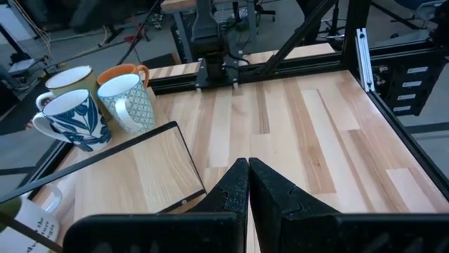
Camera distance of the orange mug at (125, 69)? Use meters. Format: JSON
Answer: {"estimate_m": 0.502}
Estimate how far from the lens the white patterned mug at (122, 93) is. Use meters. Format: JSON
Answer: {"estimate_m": 0.408}
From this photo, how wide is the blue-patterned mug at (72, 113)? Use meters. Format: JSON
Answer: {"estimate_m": 0.102}
